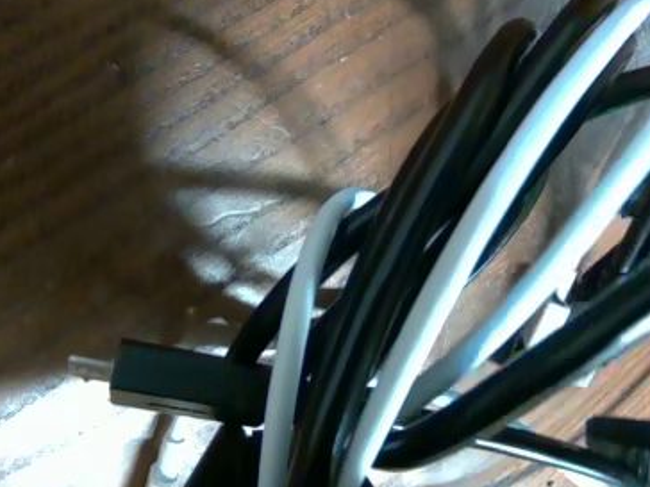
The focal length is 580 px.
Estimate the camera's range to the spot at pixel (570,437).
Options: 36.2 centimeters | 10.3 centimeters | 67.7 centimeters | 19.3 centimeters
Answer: 19.3 centimeters
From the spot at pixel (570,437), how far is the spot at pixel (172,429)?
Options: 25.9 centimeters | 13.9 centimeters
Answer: 13.9 centimeters
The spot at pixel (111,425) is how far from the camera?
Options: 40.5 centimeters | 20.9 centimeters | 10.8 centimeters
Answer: 10.8 centimeters
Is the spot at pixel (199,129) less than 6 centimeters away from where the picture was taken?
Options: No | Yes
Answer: No
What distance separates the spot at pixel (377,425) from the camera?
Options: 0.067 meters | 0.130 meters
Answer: 0.067 meters
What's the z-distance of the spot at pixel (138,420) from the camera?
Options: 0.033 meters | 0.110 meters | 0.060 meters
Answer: 0.110 meters
